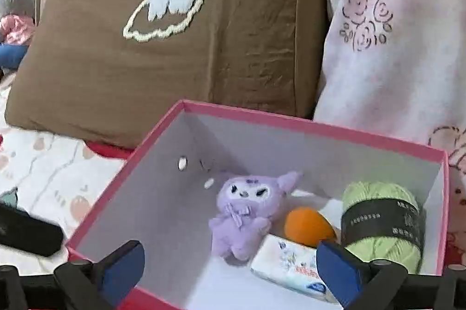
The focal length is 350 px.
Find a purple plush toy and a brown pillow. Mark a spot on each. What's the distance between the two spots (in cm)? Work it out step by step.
Purple plush toy: pixel (249, 201), depth ≈ 35.3 cm
Brown pillow: pixel (100, 72), depth ≈ 48.1 cm
Difference across the image ≈ 27.9 cm
Depth difference = 48.1 - 35.3 = 12.8 cm
Total distance = sqrt(difference across the image^2 + depth difference^2) = sqrt(27.9^2 + 12.8^2) = 30.7 cm
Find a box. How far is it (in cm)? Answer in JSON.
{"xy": [160, 201], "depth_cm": 38.5}
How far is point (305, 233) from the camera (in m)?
0.329
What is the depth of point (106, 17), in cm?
48.7
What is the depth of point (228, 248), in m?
0.337
